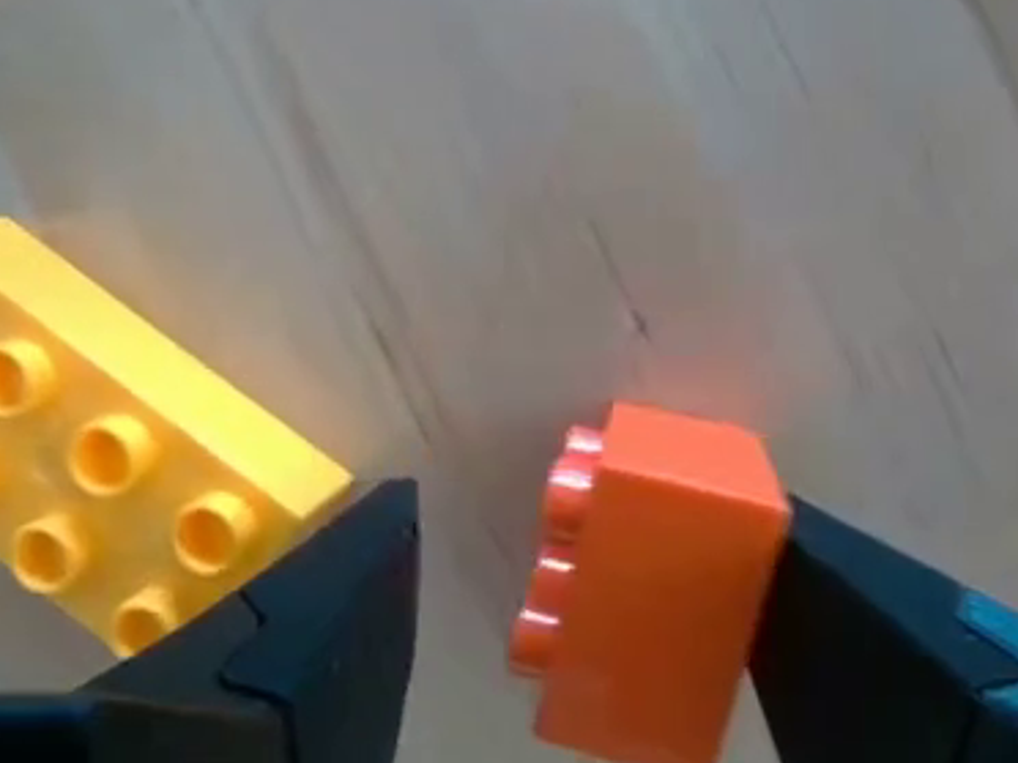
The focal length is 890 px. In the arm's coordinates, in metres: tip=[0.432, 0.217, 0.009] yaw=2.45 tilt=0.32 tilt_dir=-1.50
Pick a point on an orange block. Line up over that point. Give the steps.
Orange block: at (660, 583)
Spot straight below the gripper: (583, 515)
Error right in the picture: about 0.010 m
Error up in the picture: about -0.003 m
Picture right, in the arm's axes = (cos(yaw), sin(yaw)) = (cos(2.45), sin(2.45)) = (-0.770, 0.638)
Picture up, in the arm's axes = (-sin(yaw), cos(yaw)) = (-0.638, -0.770)
Move = error right * picture right + error up * picture up = 0.010 * (-0.770, 0.638) + (-0.003) * (-0.638, -0.770) = (-0.006, 0.009) m
Goal = tip + move = (0.432, 0.217) + (-0.006, 0.009) = (0.426, 0.226) m
Length of the move = sqrt((-0.006)^2 + 0.009^2) = 0.011 m
Already lined up (within 0.02 m)? 0.011 < 0.02, so yes
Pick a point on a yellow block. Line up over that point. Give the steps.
Yellow block: at (75, 471)
Spot straight below the gripper: (583, 515)
Error right in the picture: about -0.060 m
Error up in the picture: about 0.005 m
Picture right, in the arm's axes = (cos(yaw), sin(yaw)) = (cos(2.45), sin(2.45)) = (-0.770, 0.638)
Picture up, in the arm's axes = (-sin(yaw), cos(yaw)) = (-0.638, -0.770)
Move = error right * picture right + error up * picture up = -0.060 * (-0.770, 0.638) + 0.005 * (-0.638, -0.770) = (0.043, -0.042) m
Goal = tip + move = (0.432, 0.217) + (0.043, -0.042) = (0.475, 0.175) m
Length of the move = sqrt(0.043^2 + (-0.042)^2) = 0.060 m
Already lined up (within 0.02 m)? 0.060 >= 0.02, so no
